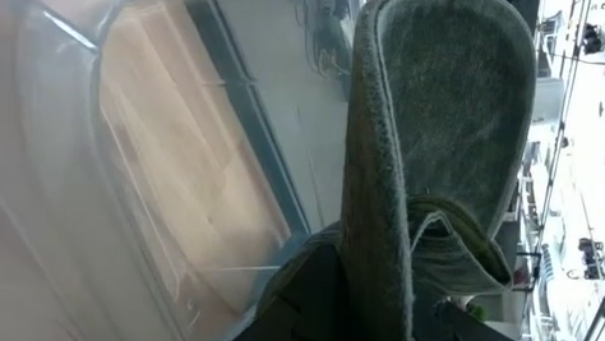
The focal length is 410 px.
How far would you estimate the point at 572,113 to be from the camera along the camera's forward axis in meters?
3.977

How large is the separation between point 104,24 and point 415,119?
19.0cm

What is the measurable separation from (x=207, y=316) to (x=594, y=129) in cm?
455.0

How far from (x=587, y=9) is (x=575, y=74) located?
0.580 metres

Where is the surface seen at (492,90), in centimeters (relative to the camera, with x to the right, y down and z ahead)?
(7.5, -3.2, 16.2)

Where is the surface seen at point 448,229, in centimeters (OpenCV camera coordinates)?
(5.1, 2.1, 14.2)

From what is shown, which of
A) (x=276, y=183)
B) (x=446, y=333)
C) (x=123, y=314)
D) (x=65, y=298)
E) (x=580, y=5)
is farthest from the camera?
(x=580, y=5)

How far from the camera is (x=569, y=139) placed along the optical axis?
4031 mm

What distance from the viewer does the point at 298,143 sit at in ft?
1.553

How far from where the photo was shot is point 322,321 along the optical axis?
0.214 feet

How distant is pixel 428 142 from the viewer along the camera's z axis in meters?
0.162

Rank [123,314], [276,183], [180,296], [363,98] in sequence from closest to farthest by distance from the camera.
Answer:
[363,98]
[123,314]
[180,296]
[276,183]

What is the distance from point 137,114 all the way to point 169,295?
0.124 meters

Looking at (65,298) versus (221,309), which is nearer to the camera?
(65,298)

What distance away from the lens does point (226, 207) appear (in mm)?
357

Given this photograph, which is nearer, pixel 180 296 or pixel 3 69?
pixel 3 69

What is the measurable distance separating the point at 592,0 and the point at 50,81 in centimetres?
472.8

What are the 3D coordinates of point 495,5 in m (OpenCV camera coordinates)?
(0.070, -0.060, 0.150)

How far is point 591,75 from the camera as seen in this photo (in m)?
3.803

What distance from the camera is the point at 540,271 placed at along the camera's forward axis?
418.9 cm

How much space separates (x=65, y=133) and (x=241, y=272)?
0.206 m

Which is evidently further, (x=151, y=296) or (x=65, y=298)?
(x=151, y=296)

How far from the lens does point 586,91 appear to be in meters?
3.857
